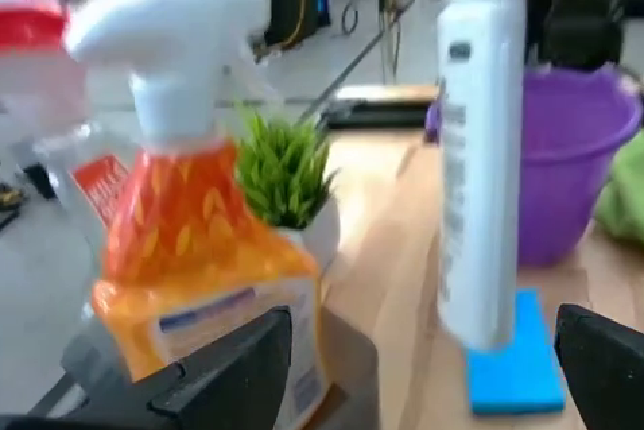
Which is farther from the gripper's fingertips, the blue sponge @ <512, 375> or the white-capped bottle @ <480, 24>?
The blue sponge.
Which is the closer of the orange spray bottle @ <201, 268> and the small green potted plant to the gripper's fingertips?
The orange spray bottle.
